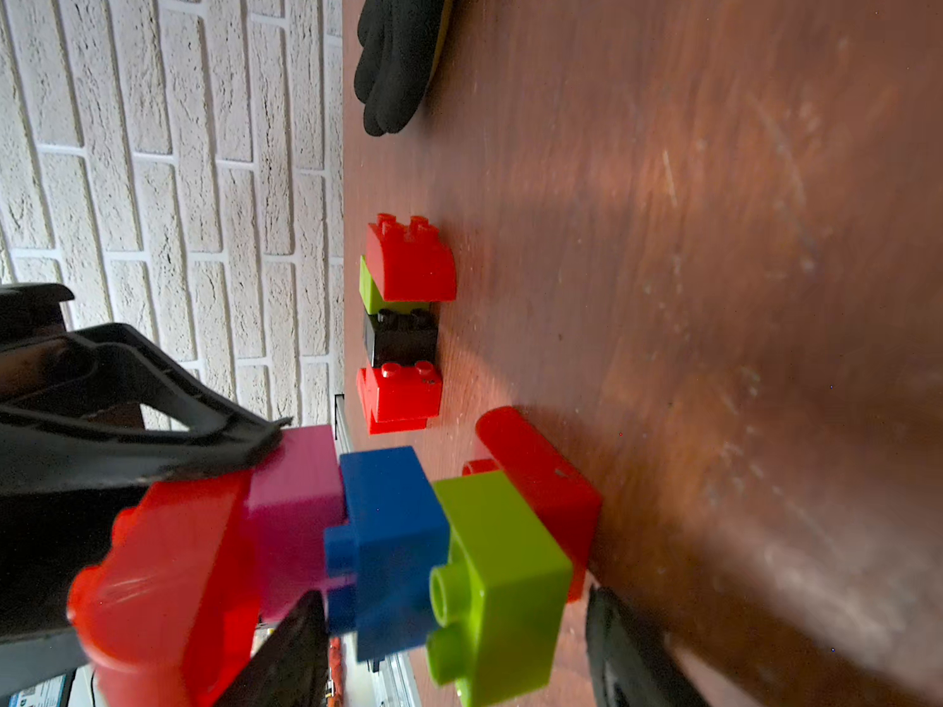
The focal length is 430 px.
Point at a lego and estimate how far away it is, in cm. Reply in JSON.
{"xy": [390, 543], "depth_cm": 8.5}
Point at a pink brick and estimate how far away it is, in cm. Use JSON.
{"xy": [298, 501], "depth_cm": 9.7}
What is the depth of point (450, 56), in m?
0.169
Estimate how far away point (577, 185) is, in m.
0.098
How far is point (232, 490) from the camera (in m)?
0.100
